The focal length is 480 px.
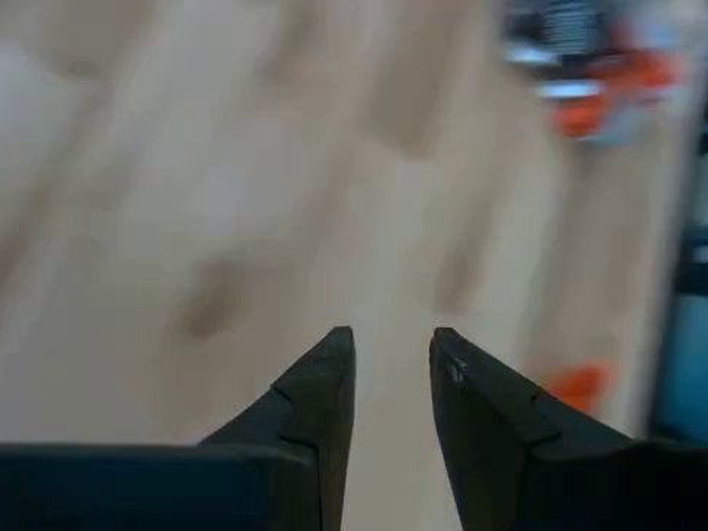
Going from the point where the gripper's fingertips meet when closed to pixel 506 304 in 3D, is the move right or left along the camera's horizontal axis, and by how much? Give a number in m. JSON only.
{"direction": "right", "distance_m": 0.071}

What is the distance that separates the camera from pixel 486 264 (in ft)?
0.817

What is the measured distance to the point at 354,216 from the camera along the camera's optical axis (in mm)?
221

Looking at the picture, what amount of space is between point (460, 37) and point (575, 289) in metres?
0.155

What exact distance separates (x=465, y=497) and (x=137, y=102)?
0.597 ft

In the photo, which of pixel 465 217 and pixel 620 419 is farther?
pixel 620 419

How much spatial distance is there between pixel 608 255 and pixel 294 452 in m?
0.282

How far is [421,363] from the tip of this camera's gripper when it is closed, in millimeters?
123

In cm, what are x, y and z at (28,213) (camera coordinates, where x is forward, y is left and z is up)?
(16.9, 11.6, 1.9)

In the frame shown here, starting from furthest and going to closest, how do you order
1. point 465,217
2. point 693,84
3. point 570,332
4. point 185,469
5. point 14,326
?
point 693,84 > point 570,332 > point 465,217 > point 14,326 > point 185,469

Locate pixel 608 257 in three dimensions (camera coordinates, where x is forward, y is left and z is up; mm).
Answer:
(287, -153, 5)

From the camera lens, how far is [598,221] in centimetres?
28.6

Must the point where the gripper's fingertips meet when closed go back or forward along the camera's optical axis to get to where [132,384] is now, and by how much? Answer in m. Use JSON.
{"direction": "forward", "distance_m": 0.067}

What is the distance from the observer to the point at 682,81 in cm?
33.7

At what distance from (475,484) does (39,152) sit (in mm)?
182

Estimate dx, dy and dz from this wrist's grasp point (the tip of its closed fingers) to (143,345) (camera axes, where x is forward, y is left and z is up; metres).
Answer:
(0.070, 0.089, -0.010)

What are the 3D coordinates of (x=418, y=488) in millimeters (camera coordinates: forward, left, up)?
(219, -30, -103)

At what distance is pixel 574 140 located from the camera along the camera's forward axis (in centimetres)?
28.3

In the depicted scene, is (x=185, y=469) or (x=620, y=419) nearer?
(x=185, y=469)

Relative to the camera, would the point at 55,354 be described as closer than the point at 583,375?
Yes

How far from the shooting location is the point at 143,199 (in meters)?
0.185

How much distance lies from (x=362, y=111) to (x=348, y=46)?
32 mm

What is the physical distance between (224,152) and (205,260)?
0.046 m

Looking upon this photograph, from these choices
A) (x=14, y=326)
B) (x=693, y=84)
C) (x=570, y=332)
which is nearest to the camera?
(x=14, y=326)

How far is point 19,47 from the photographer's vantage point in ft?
0.569

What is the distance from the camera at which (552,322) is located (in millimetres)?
263

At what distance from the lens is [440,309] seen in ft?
0.769
